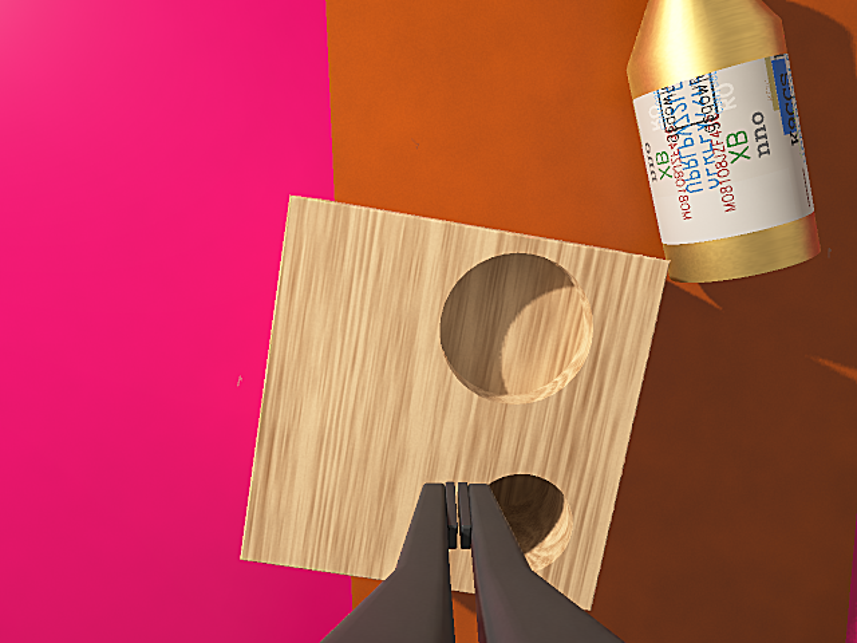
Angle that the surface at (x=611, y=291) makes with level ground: 0°
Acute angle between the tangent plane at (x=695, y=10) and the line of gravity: 53°
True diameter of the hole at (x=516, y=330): 5.0cm
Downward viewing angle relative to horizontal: 81°
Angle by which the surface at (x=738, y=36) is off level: 1°
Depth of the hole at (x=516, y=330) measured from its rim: 1.2cm
